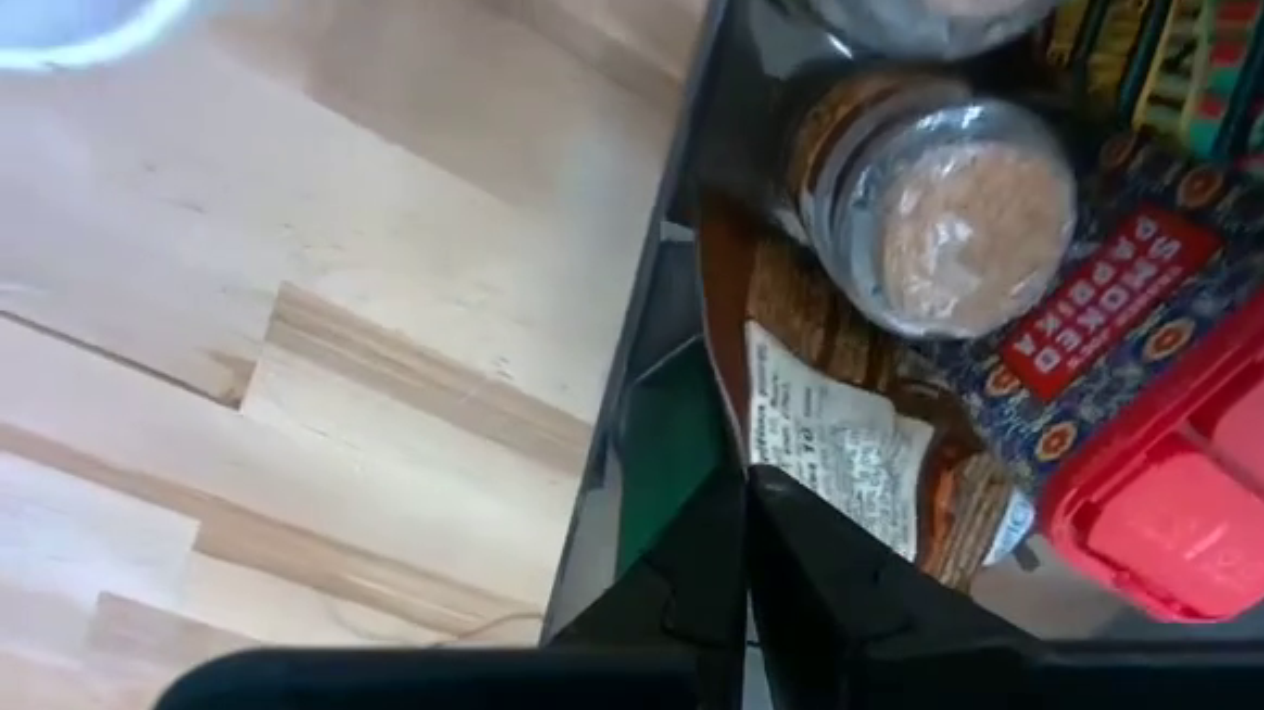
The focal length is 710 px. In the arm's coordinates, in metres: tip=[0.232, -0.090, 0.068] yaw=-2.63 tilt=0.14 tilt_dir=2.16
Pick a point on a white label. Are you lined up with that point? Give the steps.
White label: pixel (765, 441)
Going straight down, the gripper lands at: (729, 306)
Error right in the image ≈ 0.002 m
Error up in the image ≈ 0.004 m
Image right, in the arm's axes = (cos(yaw), sin(yaw)) = (cos(-2.63), sin(-2.63)) = (-0.872, -0.490)
Image up, in the arm's axes = (-sin(yaw), cos(yaw)) = (0.490, -0.872)
Move = error right · image right + error up · image up = 0.002 · (-0.872, -0.490) + 0.004 · (0.490, -0.872) = (0.000, -0.004) m
Target = tip + move = (0.232, -0.090) + (0.000, -0.004) = (0.232, -0.094) m
Distance to move = √(0.000² + (-0.004)²) = 0.004 m
Lined up (within 0.02 m)? 0.004 < 0.02, so yes
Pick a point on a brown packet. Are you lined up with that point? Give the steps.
Brown packet: pixel (852, 459)
Going straight down, the gripper lands at: (729, 306)
Error right in the image ≈ 0.018 m
Error up in the image ≈ -0.002 m
Image right, in the arm's axes = (cos(yaw), sin(yaw)) = (cos(-2.63), sin(-2.63)) = (-0.872, -0.490)
Image up, in the arm's axes = (-sin(yaw), cos(yaw)) = (0.490, -0.872)
Move = error right · image right + error up · image up = 0.018 · (-0.872, -0.490) + (-0.002) · (0.490, -0.872) = (-0.017, -0.007) m
Target = tip + move = (0.232, -0.090) + (-0.017, -0.007) = (0.215, -0.097) m
Distance to move = √((-0.017)² + (-0.007)²) = 0.018 m
Lined up (within 0.02 m)? 0.018 < 0.02, so yes
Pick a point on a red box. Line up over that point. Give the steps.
Red box: pixel (1217, 467)
Going straight down, the gripper lands at: (729, 306)
Error right in the image ≈ 0.061 m
Error up in the image ≈ 0.013 m (measured parallel to the ground, though from here the point appears below the landing spot)
Image right, in the arm's axes = (cos(yaw), sin(yaw)) = (cos(-2.63), sin(-2.63)) = (-0.872, -0.490)
Image up, in the arm's axes = (-sin(yaw), cos(yaw)) = (0.490, -0.872)
Move = error right · image right + error up · image up = 0.061 · (-0.872, -0.490) + 0.013 · (0.490, -0.872) = (-0.047, -0.041) m
Target = tip + move = (0.232, -0.090) + (-0.047, -0.041) = (0.185, -0.131) m
Distance to move = √((-0.047)² + (-0.041)²) = 0.062 m
Lined up before the move (within 0.02 m)? 0.062 ≥ 0.02, so no
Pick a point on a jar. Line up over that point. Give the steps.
Jar: pixel (934, 205)
Going straight down, the gripper lands at: (729, 306)
Error right in the image ≈ 0.025 m
Error up in the image ≈ 0.042 m
Image right, in the arm's axes = (cos(yaw), sin(yaw)) = (cos(-2.63), sin(-2.63)) = (-0.872, -0.490)
Image up, in the arm's axes = (-sin(yaw), cos(yaw)) = (0.490, -0.872)
Move = error right · image right + error up · image up = 0.025 · (-0.872, -0.490) + 0.042 · (0.490, -0.872) = (-0.001, -0.049) m
Target = tip + move = (0.232, -0.090) + (-0.001, -0.049) = (0.231, -0.139) m
Distance to move = √((-0.001)² + (-0.049)²) = 0.049 m
Lined up before the move (within 0.02 m)? 0.049 ≥ 0.02, so no
